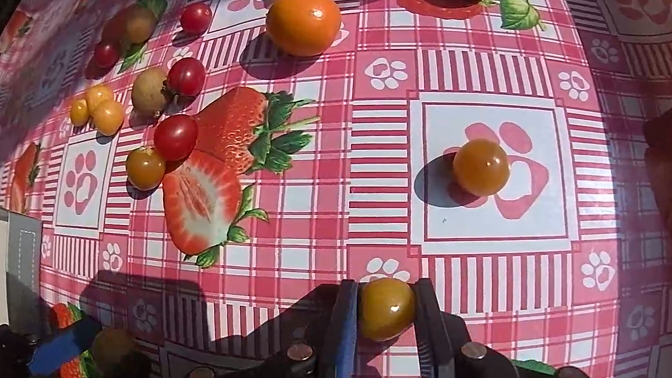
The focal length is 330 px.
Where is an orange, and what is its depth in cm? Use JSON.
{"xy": [302, 21], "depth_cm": 12.4}
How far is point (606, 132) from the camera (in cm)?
13.7
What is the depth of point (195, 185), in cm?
14.2
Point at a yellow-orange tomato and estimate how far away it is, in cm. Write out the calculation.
Position in the image: (481, 168)
Edge pixels: (461, 147), (502, 187)
Apparent size = √((502 − 461)² + (187 − 147)²) = 57 px
True size ≈ 2.2 cm
Depth = focal length × true size ÷ apparent size = 330 × 2.2 ÷ 57 = 12.7 cm
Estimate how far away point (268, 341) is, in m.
0.13
